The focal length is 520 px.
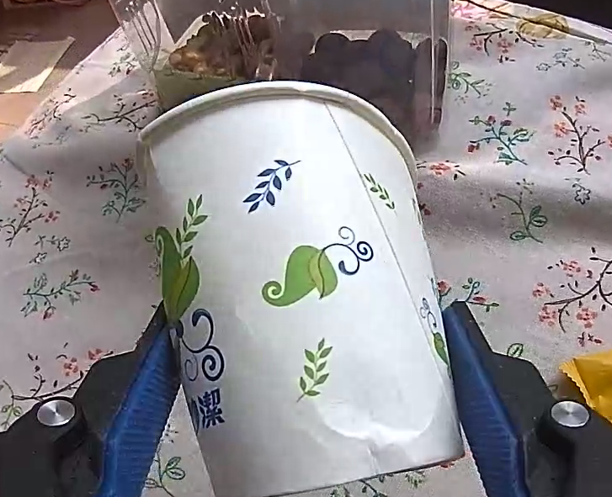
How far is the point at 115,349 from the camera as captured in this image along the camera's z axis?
249 millimetres

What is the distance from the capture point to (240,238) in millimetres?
95

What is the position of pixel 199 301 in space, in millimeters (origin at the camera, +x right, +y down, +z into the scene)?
(-20, 10, 95)

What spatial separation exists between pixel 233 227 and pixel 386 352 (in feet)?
0.118

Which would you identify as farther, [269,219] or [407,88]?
[407,88]

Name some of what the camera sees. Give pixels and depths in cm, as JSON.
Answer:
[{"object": "paper cup", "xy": [300, 276], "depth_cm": 9.2}]

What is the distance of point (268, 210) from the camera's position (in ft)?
0.315

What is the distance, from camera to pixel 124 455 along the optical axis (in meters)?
0.078

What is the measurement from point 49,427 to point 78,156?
0.937ft

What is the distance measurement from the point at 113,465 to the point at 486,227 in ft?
0.729

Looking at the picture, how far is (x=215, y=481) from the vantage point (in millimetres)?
90

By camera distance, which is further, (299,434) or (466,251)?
(466,251)

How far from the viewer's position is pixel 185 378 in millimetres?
98

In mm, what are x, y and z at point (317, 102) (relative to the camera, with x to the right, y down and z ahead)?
(2, -31, 108)

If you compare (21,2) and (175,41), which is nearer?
(175,41)

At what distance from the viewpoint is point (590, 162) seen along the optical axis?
0.866ft

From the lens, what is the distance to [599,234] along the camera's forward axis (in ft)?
0.789

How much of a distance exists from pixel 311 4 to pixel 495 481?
0.214 m
